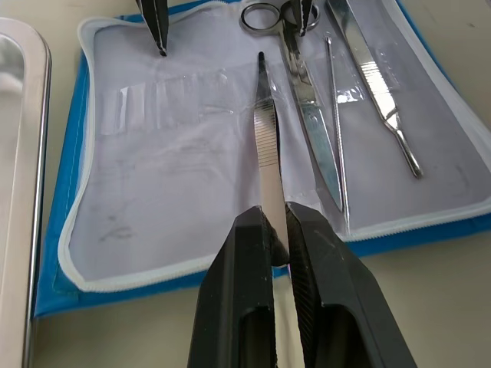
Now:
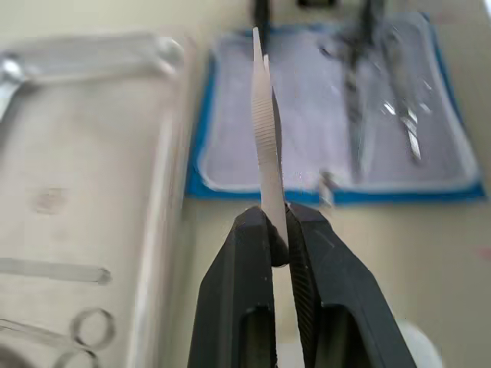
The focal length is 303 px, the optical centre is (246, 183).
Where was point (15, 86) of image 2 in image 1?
out of view
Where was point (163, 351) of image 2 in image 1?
out of view
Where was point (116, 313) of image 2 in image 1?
out of view
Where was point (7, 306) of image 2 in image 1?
out of view
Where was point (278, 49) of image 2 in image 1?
[179, 31]
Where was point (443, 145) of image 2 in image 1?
[448, 142]
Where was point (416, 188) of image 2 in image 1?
[427, 220]
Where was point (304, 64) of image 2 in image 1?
[223, 49]
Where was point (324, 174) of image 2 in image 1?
hidden
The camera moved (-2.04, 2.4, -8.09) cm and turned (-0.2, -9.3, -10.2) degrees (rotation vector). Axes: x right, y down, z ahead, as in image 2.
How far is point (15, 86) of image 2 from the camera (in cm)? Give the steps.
Same point in image 1: out of view, so can't triangulate
Depth by eye ≈ 28.3 cm
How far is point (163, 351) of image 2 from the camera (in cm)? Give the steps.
Same point in image 1: out of view, so can't triangulate
Depth by eye ≈ 16.7 cm
